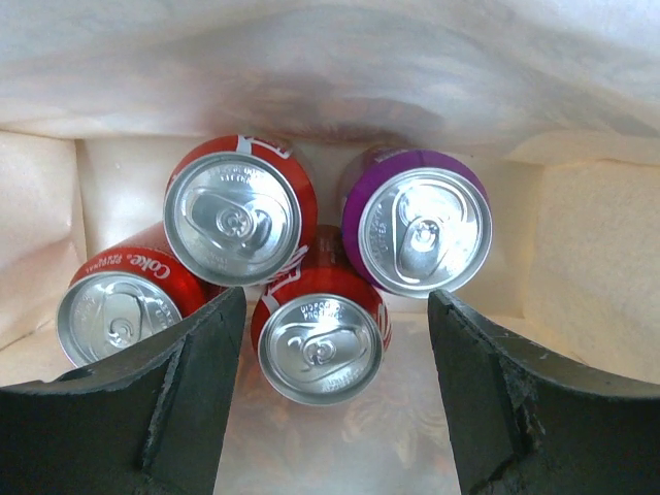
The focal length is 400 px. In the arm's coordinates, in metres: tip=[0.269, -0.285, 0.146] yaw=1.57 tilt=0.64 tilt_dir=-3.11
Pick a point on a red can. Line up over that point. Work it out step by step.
Red can: pixel (239, 210)
Where the gripper would land: (339, 283)
Gap right in the picture ≈ -0.038 m
Gap up in the picture ≈ 0.031 m
Picture right, in the arm's axes = (cos(yaw), sin(yaw)) = (cos(1.57), sin(1.57)) = (0.001, 1.000)
Picture up, in the arm's axes = (-sin(yaw), cos(yaw)) = (-1.000, 0.001)
Move = gap right × picture right + gap up × picture up = -0.038 × (0.001, 1.000) + 0.031 × (-1.000, 0.001) = (-0.031, -0.038) m
Goal = tip + move = (0.269, -0.285) + (-0.031, -0.038) = (0.238, -0.323) m
Distance to move = √((-0.031)² + (-0.038)²) = 0.049 m
Already lined up (within 0.02 m)? 0.049 ≥ 0.02, so no
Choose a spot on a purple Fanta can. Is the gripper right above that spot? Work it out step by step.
Purple Fanta can: pixel (416, 216)
Where the gripper would land: (339, 283)
Gap right in the picture ≈ 0.030 m
Gap up in the picture ≈ 0.028 m
Picture right, in the arm's axes = (cos(yaw), sin(yaw)) = (cos(1.57), sin(1.57)) = (0.001, 1.000)
Picture up, in the arm's axes = (-sin(yaw), cos(yaw)) = (-1.000, 0.001)
Move = gap right × picture right + gap up × picture up = 0.030 × (0.001, 1.000) + 0.028 × (-1.000, 0.001) = (-0.028, 0.030) m
Goal = tip + move = (0.269, -0.285) + (-0.028, 0.030) = (0.241, -0.255) m
Distance to move = √((-0.028)² + 0.030²) = 0.041 m
Lined up (within 0.02 m)? 0.041 ≥ 0.02, so no
